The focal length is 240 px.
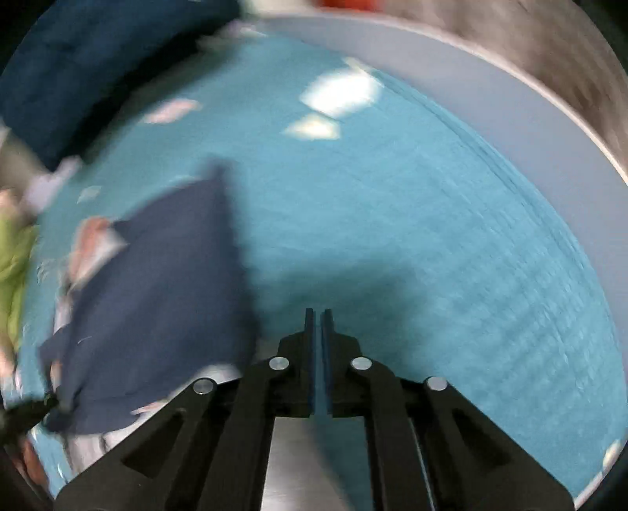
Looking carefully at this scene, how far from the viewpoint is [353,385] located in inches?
2.74

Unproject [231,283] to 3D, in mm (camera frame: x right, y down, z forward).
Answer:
(-58, 19, 163)

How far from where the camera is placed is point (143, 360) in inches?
5.83

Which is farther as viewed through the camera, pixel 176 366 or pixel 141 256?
pixel 141 256

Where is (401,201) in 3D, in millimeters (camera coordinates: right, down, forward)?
(63, -39, 166)

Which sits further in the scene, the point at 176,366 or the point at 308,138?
the point at 308,138

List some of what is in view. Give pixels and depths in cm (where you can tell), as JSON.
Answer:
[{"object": "sweater", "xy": [157, 307], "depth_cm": 16.7}, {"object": "dark blue quilted jacket", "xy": [78, 71]}]

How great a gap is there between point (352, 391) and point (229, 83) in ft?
1.556

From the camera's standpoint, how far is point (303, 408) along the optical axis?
6.4cm

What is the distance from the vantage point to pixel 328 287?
0.490ft

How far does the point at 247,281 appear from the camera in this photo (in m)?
0.161

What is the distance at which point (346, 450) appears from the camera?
0.105 meters

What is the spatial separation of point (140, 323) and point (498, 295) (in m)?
0.274

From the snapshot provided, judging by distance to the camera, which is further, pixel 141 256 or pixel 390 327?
pixel 141 256

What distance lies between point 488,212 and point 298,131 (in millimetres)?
188

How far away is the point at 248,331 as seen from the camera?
0.478ft

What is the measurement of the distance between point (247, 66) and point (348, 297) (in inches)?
18.98

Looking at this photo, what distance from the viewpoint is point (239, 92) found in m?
0.308
